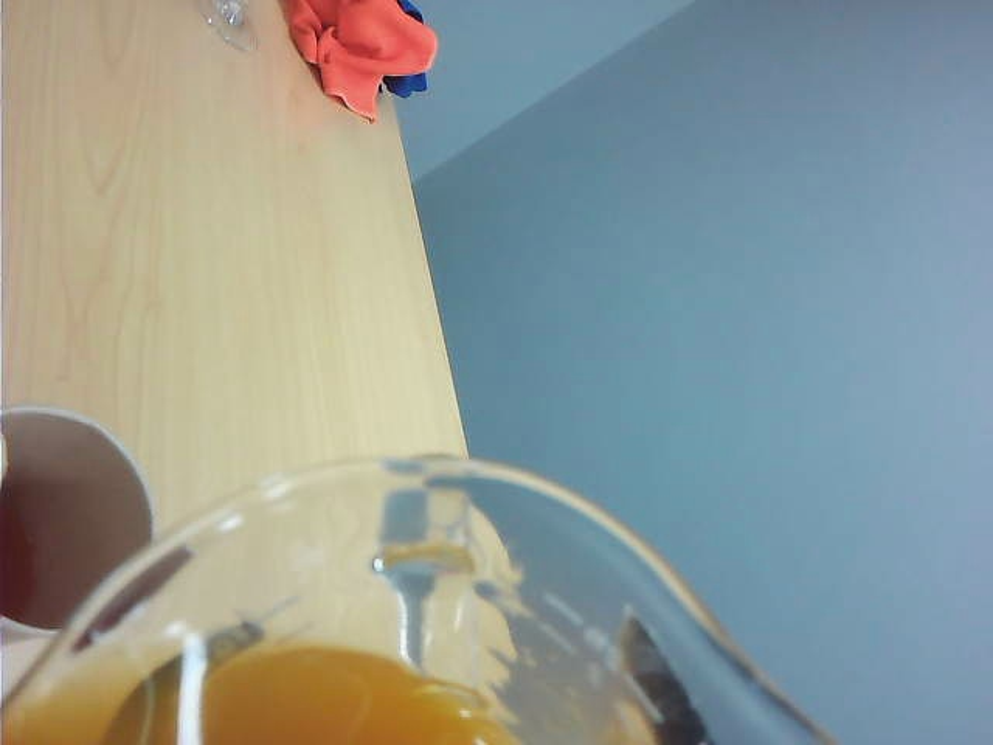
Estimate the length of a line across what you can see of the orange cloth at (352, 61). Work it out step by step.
Actual size ~ 14.9 cm
Edges: (304, 61), (433, 61)
Size in pixels = 433 - 304 = 129 px
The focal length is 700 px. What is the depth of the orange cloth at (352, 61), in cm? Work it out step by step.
Depth = focal length * actual size / size in pixels = 700 * 14.9 / 129 = 80.9 cm
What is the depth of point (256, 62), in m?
0.659
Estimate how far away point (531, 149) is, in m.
2.320
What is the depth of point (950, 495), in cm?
138.2
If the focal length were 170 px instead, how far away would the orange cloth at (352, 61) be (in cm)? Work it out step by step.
Depth = focal length * actual size / size in pixels = 170 * 14.9 / 129 = 19.6 cm
